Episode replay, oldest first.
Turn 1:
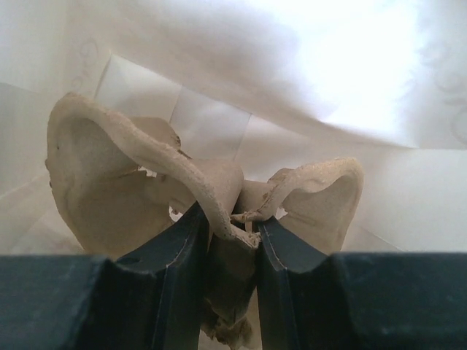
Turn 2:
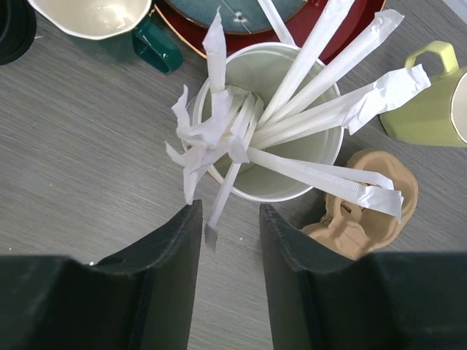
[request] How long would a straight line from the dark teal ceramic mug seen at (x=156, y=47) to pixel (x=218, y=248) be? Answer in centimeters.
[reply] 23.4 cm
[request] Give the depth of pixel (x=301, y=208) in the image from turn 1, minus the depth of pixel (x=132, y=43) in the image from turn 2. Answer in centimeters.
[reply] -7.7 cm
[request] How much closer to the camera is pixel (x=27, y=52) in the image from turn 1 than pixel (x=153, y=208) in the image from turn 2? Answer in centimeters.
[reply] 9.1 cm
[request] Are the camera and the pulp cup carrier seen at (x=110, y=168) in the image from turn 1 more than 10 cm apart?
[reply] yes
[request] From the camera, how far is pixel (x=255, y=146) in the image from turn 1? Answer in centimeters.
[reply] 28.8 cm
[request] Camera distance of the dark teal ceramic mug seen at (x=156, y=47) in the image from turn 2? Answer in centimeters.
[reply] 21.6 cm
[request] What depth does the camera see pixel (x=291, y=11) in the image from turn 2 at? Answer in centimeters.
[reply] 30.7 cm
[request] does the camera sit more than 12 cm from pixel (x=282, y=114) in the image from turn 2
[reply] yes
